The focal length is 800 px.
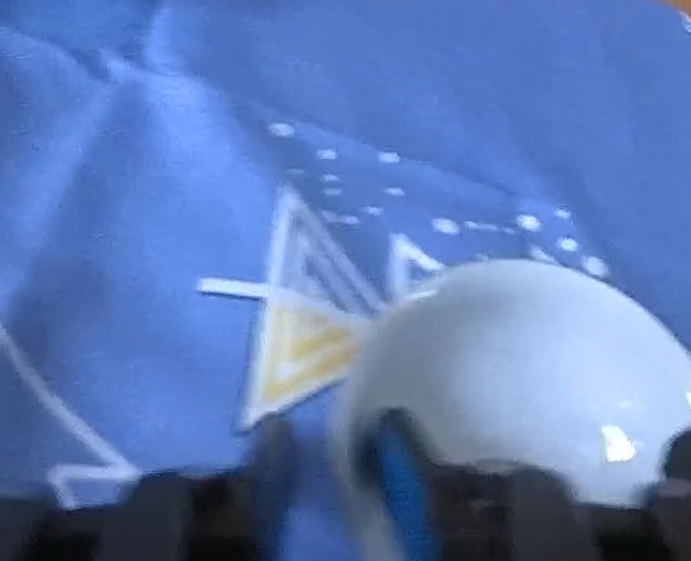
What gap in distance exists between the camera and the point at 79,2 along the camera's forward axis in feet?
0.789

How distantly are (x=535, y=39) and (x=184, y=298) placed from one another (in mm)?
216

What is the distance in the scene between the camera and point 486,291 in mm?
173

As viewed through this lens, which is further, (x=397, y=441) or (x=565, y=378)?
(x=565, y=378)

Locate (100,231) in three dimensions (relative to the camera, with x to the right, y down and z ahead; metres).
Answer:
(-0.061, -0.012, 0.192)

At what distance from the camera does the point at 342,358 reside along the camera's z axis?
0.638ft

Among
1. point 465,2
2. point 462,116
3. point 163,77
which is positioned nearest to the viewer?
point 163,77

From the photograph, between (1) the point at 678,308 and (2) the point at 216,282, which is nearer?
(2) the point at 216,282

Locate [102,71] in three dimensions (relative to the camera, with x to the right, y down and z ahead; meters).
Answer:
(-0.073, -0.062, 0.225)

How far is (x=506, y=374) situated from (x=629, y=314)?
0.032m

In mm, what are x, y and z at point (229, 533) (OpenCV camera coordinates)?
(-14, 32, 95)

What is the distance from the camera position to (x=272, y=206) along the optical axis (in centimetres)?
21.6

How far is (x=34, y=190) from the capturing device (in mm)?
191

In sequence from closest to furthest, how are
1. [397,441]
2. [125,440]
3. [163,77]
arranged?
[397,441] → [125,440] → [163,77]

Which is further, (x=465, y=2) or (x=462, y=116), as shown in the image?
(x=465, y=2)

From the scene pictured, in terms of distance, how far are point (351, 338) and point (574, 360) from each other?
5.6 cm

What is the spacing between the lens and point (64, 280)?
0.179 metres

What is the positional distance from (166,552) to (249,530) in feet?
0.056

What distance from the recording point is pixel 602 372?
0.174 m

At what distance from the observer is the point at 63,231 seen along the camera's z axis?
18.7cm

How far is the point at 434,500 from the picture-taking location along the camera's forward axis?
4.20 inches

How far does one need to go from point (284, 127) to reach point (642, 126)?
0.165m

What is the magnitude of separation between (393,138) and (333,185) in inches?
1.30
